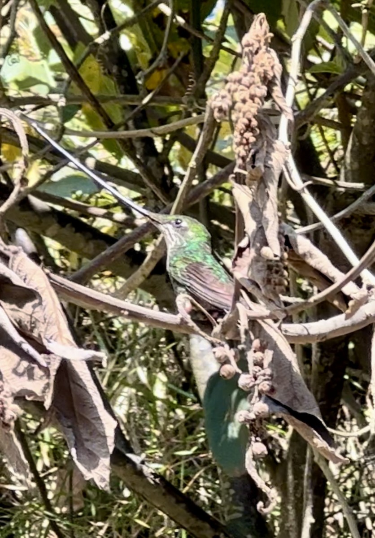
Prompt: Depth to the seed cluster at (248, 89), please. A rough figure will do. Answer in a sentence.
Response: The z-distance from the camera to the seed cluster at (248, 89) is 28 in.

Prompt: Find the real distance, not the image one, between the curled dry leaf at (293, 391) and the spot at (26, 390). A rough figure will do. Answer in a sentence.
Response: The vector from the curled dry leaf at (293, 391) to the spot at (26, 390) has a length of 6 in.

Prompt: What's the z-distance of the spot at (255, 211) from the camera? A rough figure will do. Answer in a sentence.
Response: From where the picture was taken, the spot at (255, 211) is about 29 in away.

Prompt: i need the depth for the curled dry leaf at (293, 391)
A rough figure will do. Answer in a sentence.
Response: The distance between the lens and the curled dry leaf at (293, 391) is 29 in.

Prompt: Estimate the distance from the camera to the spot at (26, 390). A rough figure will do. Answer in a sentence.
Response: In this image, the depth of the spot at (26, 390) is roughly 29 in.

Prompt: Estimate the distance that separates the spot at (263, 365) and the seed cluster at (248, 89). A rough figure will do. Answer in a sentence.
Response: The distance from the spot at (263, 365) to the seed cluster at (248, 89) is 6 in.

